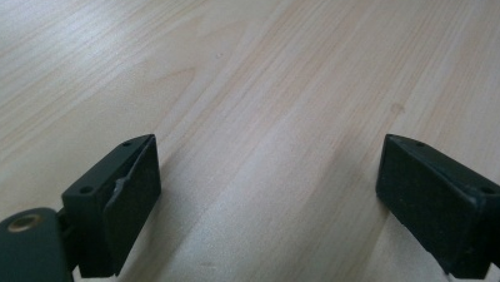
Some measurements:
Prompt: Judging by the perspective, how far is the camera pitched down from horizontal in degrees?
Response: About 64°

